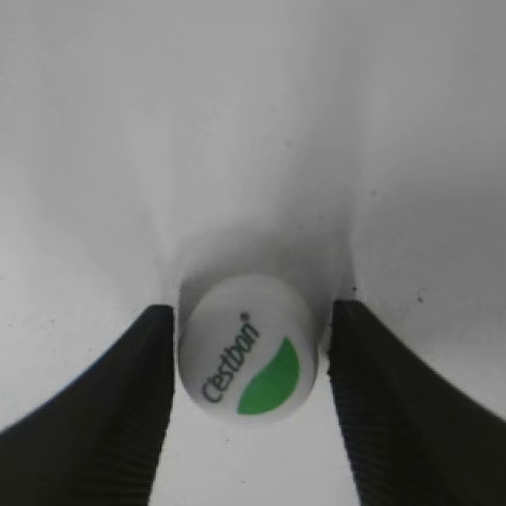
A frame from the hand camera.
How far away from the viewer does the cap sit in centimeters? The camera is separated from the cap by 10.6cm.
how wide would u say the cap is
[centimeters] Width-wise, the cap comes in at 2.9cm.
